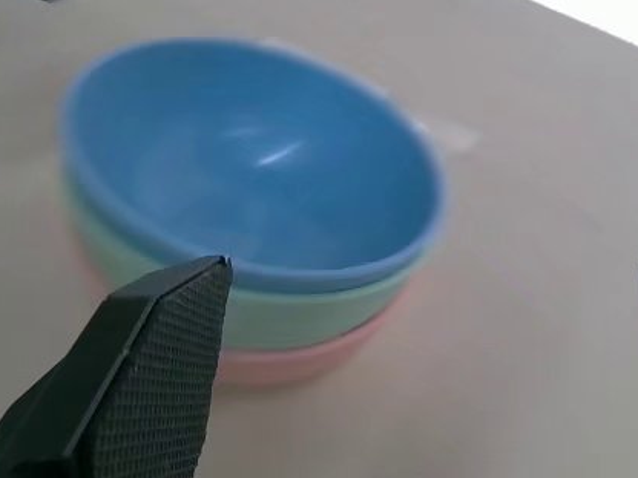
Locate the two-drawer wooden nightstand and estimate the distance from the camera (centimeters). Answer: not in frame
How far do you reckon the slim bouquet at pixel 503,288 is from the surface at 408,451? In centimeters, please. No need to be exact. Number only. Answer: not found
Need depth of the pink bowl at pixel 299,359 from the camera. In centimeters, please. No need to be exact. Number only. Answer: 23
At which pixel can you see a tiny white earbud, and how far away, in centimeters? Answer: not in the image
